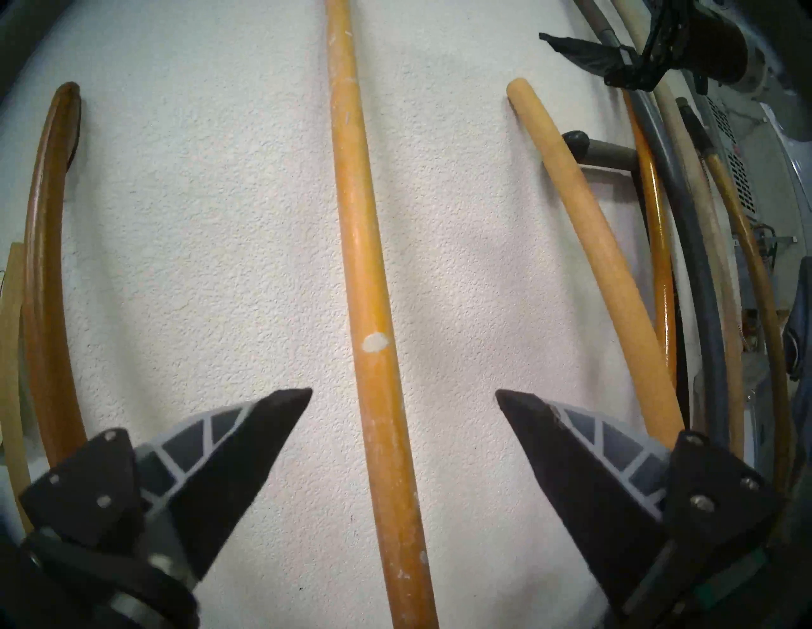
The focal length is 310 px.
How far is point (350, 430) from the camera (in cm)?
27.3
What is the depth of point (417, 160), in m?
0.313
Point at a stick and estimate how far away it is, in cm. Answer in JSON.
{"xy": [401, 542], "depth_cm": 13.8}
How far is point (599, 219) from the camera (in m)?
0.271
